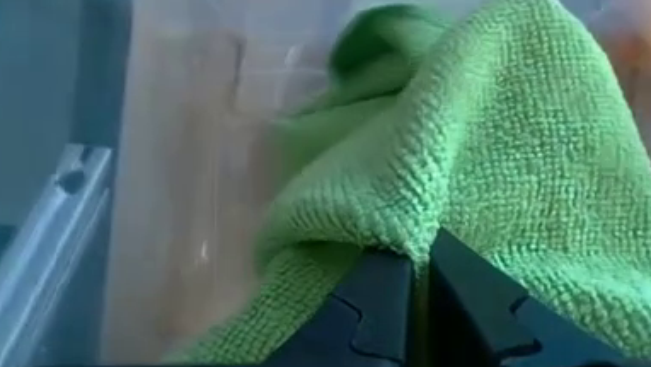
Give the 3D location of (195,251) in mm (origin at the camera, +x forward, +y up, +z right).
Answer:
(254, -30, -58)

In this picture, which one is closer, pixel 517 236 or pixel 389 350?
pixel 389 350

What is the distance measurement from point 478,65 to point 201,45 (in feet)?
0.52

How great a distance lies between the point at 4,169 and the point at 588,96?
242 millimetres

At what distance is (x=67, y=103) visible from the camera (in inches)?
9.82

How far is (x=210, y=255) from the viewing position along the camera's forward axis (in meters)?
0.25

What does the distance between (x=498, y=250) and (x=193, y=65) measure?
176mm

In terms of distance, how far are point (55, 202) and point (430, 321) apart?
0.688 feet

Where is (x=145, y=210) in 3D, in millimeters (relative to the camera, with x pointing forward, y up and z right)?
(253, -12, -79)

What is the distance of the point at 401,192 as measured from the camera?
0.315 ft

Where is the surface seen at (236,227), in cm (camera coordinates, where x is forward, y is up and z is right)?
(25.2, -1.9, -3.9)

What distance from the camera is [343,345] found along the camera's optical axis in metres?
0.06

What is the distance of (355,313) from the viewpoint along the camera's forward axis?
70 millimetres

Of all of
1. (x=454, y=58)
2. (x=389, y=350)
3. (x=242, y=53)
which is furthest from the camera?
(x=242, y=53)

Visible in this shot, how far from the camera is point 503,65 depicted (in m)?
0.12

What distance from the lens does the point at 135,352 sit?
0.26 metres

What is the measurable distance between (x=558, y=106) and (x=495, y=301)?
5.9 cm

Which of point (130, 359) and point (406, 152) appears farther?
point (130, 359)

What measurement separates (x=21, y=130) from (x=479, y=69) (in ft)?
0.71

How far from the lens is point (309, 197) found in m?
0.11

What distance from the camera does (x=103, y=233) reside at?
0.25 metres

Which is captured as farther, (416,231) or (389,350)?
(416,231)

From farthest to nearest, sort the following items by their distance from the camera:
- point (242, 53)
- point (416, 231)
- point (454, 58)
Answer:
point (242, 53) → point (454, 58) → point (416, 231)
